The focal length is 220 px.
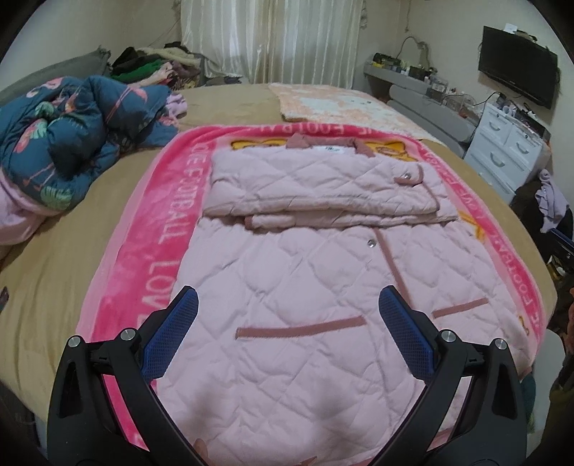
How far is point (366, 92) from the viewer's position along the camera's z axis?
95.23 inches

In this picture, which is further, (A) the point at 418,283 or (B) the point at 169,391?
(A) the point at 418,283

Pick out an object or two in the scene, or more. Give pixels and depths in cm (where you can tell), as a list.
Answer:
- bed [50, 272]
- pink blanket [144, 258]: 30.6 cm

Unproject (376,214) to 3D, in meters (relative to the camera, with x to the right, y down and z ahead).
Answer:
(0.152, -0.023, 0.349)

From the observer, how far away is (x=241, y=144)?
0.58 metres

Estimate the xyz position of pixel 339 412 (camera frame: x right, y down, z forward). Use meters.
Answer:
(0.050, 0.172, 0.147)

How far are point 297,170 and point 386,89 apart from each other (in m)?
2.64

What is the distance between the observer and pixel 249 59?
1.91m

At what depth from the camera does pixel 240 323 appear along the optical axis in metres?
0.22

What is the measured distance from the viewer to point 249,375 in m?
0.18

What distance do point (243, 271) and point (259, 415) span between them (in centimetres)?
17.5

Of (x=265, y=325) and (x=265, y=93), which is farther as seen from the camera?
(x=265, y=93)

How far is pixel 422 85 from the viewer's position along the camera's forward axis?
1572 millimetres

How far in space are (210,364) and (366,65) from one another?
3171 millimetres

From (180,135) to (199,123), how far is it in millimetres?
218

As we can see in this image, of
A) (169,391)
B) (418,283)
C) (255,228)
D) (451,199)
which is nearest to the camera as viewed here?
(169,391)

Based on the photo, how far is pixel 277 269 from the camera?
27.8 centimetres

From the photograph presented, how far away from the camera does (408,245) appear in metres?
0.32
